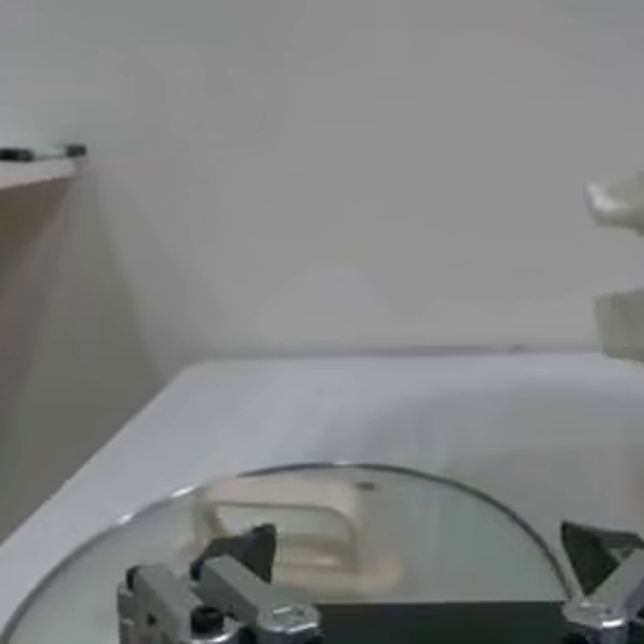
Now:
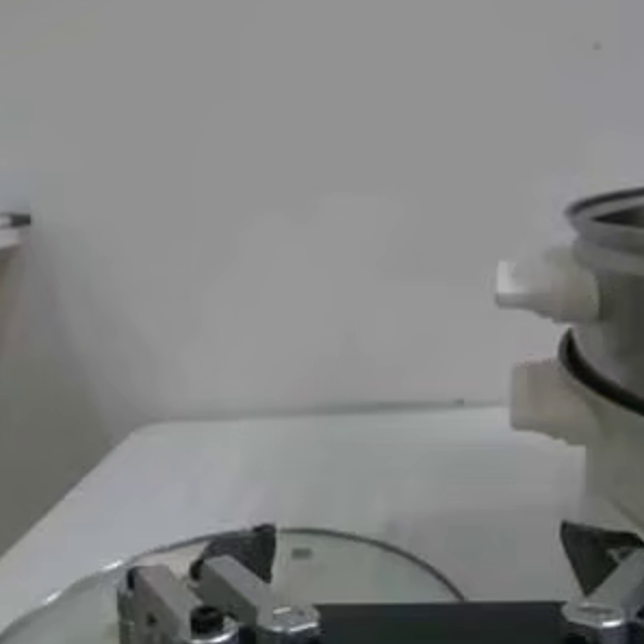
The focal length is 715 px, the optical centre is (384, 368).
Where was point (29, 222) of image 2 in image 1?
[84, 153]
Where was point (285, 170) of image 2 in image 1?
[343, 99]
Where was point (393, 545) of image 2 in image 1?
[461, 482]
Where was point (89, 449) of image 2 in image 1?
[141, 385]
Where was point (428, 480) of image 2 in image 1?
[487, 419]
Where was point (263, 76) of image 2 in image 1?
[323, 0]
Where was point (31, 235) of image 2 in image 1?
[85, 167]
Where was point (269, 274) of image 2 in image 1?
[325, 209]
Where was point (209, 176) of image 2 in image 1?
[265, 106]
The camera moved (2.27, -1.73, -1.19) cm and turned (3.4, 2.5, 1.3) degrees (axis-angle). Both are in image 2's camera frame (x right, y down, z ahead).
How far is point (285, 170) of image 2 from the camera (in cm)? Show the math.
In image 1: (343, 99)
Lens distortion: small
Corrected for the turn = (343, 99) rotated by (-3.4, -2.5, -1.3) degrees = (307, 147)
Parallax in y = 147 − 170 = -23 px
Pixels from centre = 147 − 368 = -221 px
Depth = (focal length × move down − pixels from centre × move ahead) ÷ parallax = (715 × (-1.73) − (-221) × (-1.19)) ÷ (-23) = (-1236.95 − 262.99) ÷ (-23) = -1499.94 ÷ (-23) = 65.2 cm
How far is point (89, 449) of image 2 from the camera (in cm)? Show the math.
In image 1: (141, 385)
Lens distortion: small
Corrected for the turn = (141, 385) rotated by (-3.4, -2.5, -1.3) degrees = (106, 434)
Parallax in x = 106 − 89 = 17 px
Pixels from centre = 106 − 384 = -278 px
Depth = (focal length × move right − pixels from centre × move ahead) ÷ parallax = (715 × 2.27 − (-278) × (-1.19)) ÷ 17 = (1623.05 − 330.82) ÷ 17 = 1292.23 ÷ 17 = 76.0 cm
